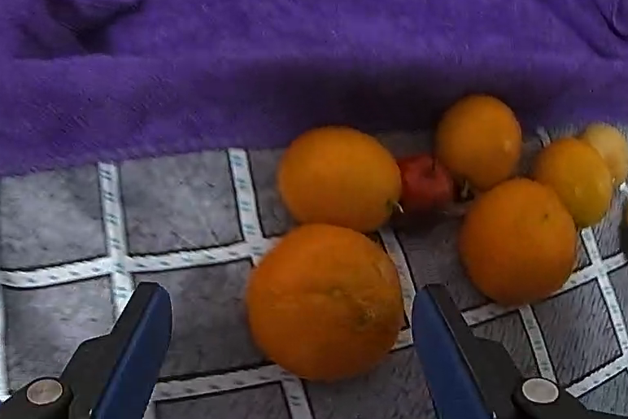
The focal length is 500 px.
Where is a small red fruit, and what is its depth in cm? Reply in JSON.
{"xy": [427, 183], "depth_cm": 15.0}
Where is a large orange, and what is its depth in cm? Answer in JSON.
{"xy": [325, 303], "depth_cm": 11.2}
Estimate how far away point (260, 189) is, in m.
0.157
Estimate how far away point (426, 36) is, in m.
0.200
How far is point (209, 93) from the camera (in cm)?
13.8
